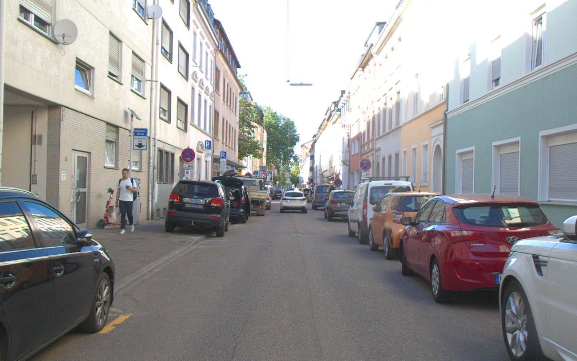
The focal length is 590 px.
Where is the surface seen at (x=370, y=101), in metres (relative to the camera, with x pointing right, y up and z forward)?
(6.33, 5.84, 45.24)

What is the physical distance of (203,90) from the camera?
39.2m

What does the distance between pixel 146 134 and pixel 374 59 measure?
25535 millimetres

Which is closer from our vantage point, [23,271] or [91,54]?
[23,271]

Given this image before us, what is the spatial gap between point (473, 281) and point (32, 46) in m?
10.7

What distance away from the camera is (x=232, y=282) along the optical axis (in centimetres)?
952

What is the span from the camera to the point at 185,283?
9442mm

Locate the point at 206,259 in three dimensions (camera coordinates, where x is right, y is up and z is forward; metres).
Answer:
(-1.78, -1.62, 12.76)

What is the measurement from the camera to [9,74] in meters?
12.2

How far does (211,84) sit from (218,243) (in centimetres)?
2769

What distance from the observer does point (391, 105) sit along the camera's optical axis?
36.3 m

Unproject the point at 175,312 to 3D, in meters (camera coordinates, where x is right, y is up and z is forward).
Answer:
(-1.40, -1.56, 7.34)

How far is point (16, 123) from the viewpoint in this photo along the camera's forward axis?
1520 cm

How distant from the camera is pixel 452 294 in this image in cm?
892

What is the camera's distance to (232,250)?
14.4 meters

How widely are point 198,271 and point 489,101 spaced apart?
1153cm

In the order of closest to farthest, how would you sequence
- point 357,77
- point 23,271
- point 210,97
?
point 23,271 → point 210,97 → point 357,77

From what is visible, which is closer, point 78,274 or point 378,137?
point 78,274

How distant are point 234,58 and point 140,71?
118 feet

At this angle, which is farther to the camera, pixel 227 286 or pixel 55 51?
pixel 55 51

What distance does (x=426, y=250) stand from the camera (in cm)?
895

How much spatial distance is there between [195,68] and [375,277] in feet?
91.1

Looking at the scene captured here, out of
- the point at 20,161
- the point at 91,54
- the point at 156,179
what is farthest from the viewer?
the point at 156,179
